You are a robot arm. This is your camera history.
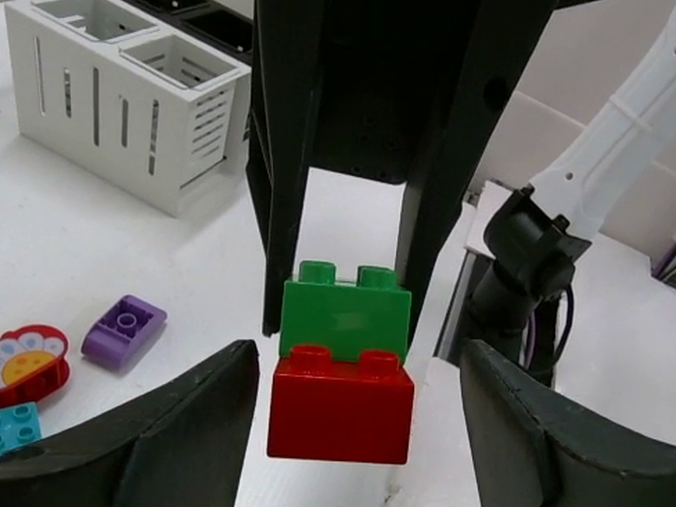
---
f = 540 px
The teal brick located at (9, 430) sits 33.4 cm from the camera.
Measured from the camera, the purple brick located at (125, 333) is 41.5 cm away.
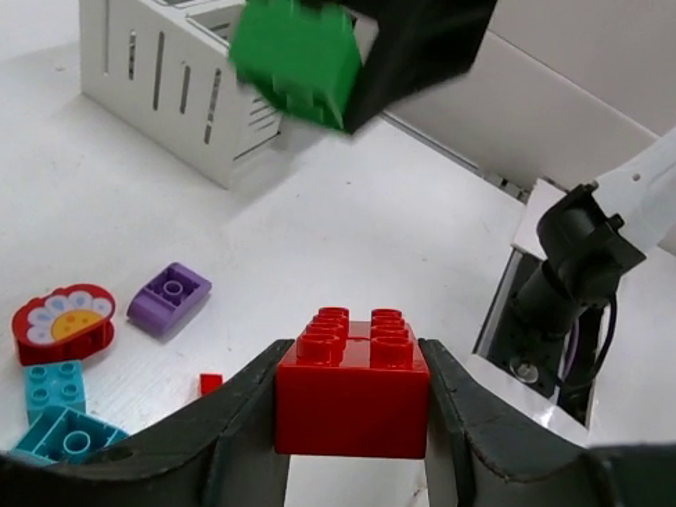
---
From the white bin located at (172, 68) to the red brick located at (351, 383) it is 46.3 cm.
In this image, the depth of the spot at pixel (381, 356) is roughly 11.7 cm.
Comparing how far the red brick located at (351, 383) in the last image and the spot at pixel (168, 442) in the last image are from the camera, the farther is the red brick located at (351, 383) in the last image.
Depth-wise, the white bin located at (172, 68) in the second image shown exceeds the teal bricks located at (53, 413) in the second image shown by 19.0 cm.
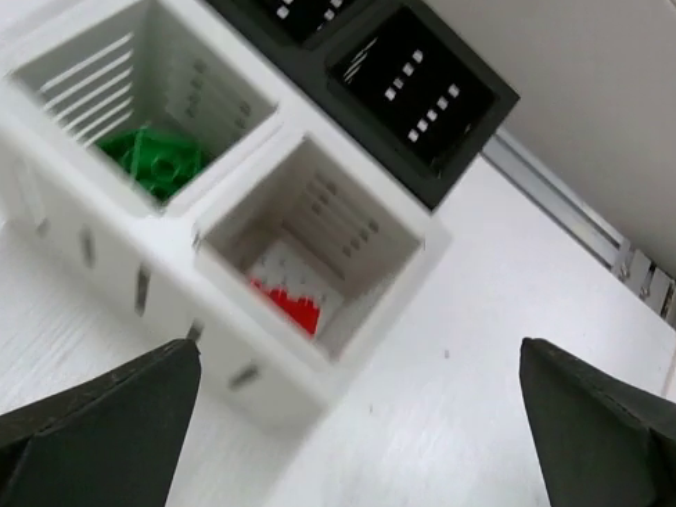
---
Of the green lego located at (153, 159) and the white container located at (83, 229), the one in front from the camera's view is the white container.
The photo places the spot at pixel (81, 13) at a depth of 23.5 cm.
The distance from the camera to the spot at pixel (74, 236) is 25.9 cm.
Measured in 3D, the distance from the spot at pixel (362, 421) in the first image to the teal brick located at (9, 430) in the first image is 30.5 cm.
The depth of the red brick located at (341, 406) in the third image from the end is 12.0 cm.
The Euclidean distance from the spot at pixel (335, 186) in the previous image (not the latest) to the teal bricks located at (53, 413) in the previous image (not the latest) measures 37.8 cm.
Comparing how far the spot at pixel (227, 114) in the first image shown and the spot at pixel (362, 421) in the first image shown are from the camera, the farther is the spot at pixel (227, 114) in the first image shown.
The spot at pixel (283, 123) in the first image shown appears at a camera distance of 15.1 cm.
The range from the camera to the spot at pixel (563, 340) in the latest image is 43.5 cm.
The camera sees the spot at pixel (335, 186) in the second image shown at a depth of 61.3 cm.
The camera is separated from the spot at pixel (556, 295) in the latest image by 44.8 cm.
